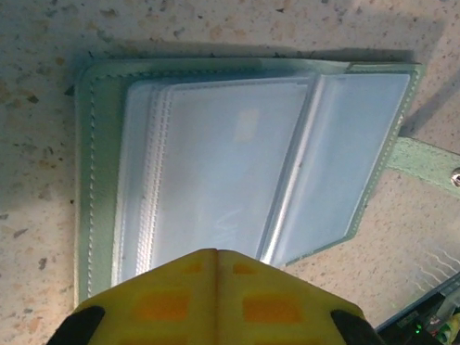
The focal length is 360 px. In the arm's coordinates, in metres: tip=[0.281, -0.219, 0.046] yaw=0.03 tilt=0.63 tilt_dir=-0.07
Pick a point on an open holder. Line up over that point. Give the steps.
Open holder: at (239, 185)
Going straight down, the gripper lands at: (169, 216)
Offset right in the picture ≈ 0.027 m
Offset up in the picture ≈ 0.000 m
Picture right, in the arm's axes = (cos(yaw), sin(yaw)) = (cos(0.03), sin(0.03)) = (1.000, 0.030)
Picture up, in the arm's axes = (-sin(yaw), cos(yaw)) = (-0.030, 1.000)
Move = offset right * picture right + offset up * picture up = 0.027 * (1.000, 0.030) + 0.000 * (-0.030, 1.000) = (0.027, 0.001) m
Target = tip + move = (0.281, -0.219) + (0.027, 0.001) = (0.308, -0.218) m
Distance to move = sqrt(0.027^2 + 0.001^2) = 0.027 m
Lined up before the move (within 0.02 m)? 0.027 >= 0.02, so no
